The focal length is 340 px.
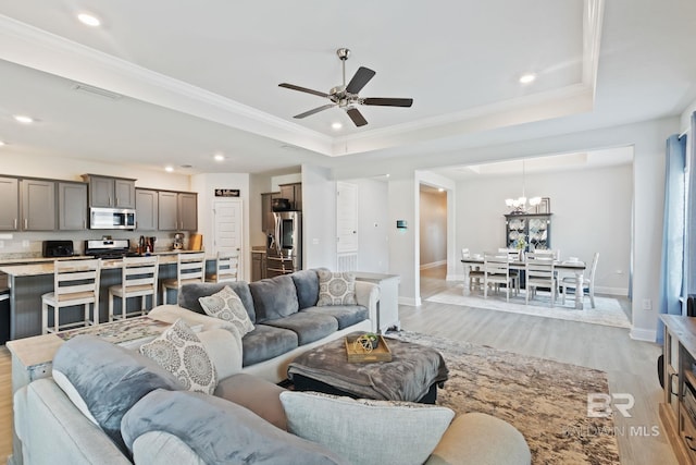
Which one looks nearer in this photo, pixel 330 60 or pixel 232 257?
pixel 330 60

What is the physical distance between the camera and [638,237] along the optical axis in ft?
14.1

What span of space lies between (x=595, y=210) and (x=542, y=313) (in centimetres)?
357

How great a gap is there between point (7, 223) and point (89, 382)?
6145mm

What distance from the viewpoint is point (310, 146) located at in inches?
220

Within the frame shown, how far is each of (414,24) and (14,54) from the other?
312cm

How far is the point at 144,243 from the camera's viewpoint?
714 cm

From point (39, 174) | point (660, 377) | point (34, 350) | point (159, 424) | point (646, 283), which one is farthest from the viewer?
point (39, 174)

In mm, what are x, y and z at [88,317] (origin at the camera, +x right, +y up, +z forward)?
(-3185, -1042, 4211)

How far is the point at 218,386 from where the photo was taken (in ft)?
6.33

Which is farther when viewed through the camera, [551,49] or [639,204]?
[639,204]

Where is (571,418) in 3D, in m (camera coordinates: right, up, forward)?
(1.63, -1.36, 2.51)

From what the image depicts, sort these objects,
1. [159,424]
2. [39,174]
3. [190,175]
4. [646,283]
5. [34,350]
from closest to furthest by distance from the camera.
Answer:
[159,424]
[34,350]
[646,283]
[39,174]
[190,175]

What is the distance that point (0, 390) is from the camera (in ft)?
9.57

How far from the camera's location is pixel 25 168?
5.89 metres

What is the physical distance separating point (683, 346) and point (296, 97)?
13.1 feet

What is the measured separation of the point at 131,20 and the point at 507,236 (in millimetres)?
8447

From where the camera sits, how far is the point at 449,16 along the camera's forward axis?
2600mm

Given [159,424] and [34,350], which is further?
[34,350]

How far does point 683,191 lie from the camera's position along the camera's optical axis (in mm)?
3869

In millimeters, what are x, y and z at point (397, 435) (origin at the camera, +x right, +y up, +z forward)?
(148, -607, 1028)

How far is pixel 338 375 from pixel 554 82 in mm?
3752

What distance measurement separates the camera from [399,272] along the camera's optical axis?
6430 mm
